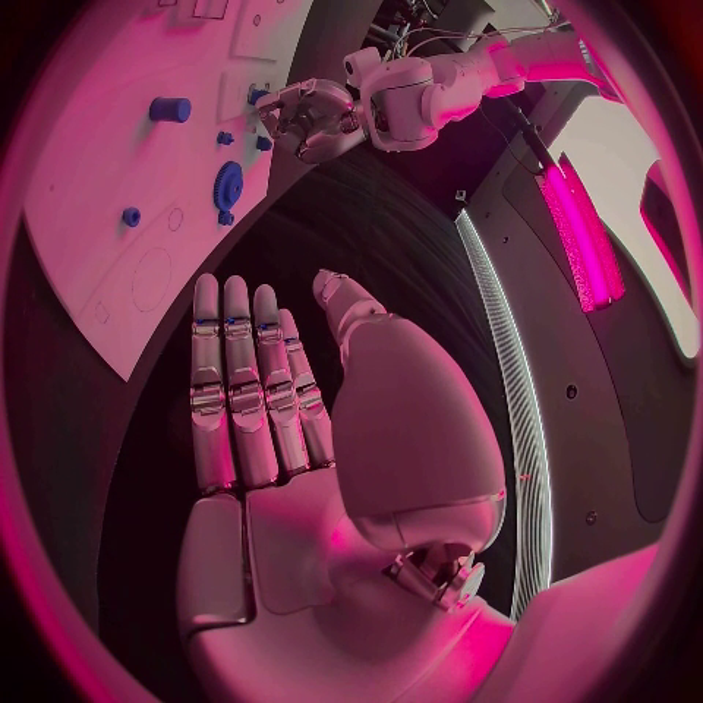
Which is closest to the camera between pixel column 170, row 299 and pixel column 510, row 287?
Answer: pixel column 170, row 299
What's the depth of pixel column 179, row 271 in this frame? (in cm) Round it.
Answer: 20 cm
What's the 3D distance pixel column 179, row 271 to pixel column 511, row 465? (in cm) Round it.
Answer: 147 cm
